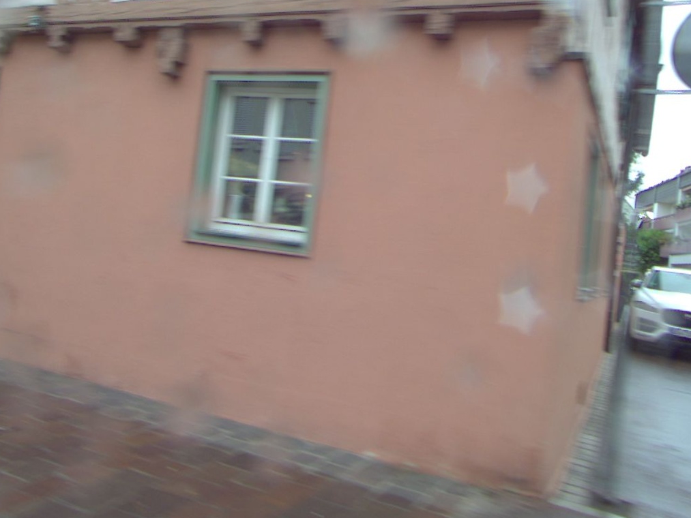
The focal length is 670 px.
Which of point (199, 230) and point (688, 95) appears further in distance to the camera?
point (199, 230)

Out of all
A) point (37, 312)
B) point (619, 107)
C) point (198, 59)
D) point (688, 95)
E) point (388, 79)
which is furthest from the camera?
point (619, 107)

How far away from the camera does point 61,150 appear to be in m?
5.92

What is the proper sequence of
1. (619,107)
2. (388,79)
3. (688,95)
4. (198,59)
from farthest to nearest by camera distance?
(619,107), (198,59), (388,79), (688,95)

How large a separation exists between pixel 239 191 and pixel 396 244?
5.15ft

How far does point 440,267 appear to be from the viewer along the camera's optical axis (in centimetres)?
454

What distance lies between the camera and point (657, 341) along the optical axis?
12439 millimetres

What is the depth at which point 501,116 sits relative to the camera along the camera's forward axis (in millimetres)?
4373

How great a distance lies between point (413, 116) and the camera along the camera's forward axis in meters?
4.60

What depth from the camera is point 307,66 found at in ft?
16.3

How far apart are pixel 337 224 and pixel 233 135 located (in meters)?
1.35

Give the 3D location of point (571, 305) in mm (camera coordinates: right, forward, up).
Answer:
(1584, 4726, -316)

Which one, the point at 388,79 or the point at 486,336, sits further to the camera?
the point at 388,79

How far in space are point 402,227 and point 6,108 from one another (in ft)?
13.2

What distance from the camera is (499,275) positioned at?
14.3 feet

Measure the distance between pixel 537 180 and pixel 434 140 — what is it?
29.2 inches

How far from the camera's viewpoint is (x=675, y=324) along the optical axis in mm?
12041

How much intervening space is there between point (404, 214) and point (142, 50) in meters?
2.68

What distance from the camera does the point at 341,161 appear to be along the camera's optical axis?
4.83m

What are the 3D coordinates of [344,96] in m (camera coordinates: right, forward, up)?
(0.00, 4.84, 1.13)

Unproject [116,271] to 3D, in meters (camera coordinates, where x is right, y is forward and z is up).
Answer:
(-1.89, 5.59, -0.10)

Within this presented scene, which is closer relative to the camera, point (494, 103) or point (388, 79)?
point (494, 103)

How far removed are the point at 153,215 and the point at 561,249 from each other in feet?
10.5
